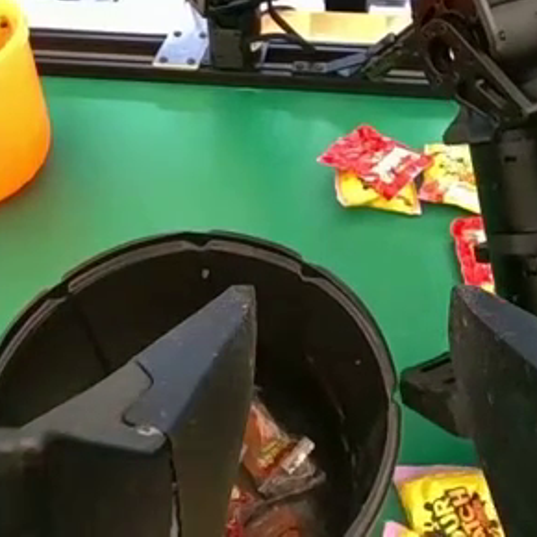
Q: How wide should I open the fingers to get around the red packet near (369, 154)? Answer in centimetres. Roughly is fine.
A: 8 centimetres
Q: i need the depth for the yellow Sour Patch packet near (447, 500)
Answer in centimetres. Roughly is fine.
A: The yellow Sour Patch packet near (447, 500) sits about 32 centimetres away.
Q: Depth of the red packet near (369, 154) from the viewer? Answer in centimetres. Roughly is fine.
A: Maybe 52 centimetres.
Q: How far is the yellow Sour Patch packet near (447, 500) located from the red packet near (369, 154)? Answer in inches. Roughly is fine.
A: Close to 11 inches.
